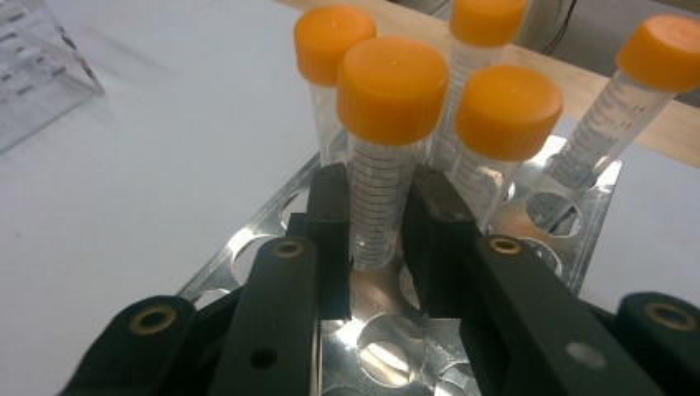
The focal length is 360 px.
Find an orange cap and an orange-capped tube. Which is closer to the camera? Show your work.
Orange cap: at (509, 111), depth ~ 7.4 cm
Orange-capped tube: at (484, 20), depth ~ 10.2 cm
Depths: 7.4 < 10.2
Answer: orange cap
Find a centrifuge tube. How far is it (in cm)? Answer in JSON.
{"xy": [395, 76], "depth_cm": 5.7}
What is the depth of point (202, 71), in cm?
29.2
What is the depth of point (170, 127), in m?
0.254
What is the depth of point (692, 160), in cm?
26.1
